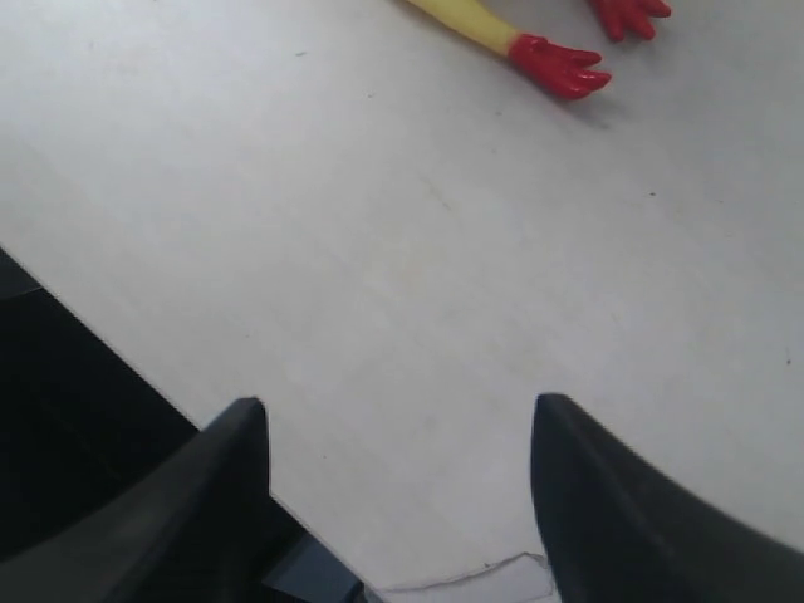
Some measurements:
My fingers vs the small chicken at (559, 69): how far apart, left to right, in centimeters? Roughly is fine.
8 centimeters right
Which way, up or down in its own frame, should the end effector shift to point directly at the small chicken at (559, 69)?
up
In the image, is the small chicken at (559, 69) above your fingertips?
yep
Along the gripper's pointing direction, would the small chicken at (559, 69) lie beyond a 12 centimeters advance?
yep
